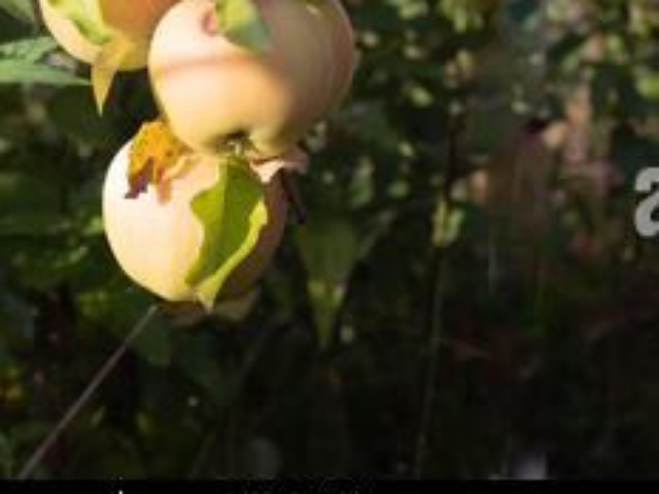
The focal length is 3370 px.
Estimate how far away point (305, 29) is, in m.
1.14
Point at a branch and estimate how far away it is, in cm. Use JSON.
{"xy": [86, 393], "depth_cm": 146.6}
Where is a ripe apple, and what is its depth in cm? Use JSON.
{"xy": [248, 78], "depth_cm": 112.1}
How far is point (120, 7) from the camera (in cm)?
115.2
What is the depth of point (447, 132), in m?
1.98
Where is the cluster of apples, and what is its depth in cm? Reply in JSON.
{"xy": [174, 9], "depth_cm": 113.8}
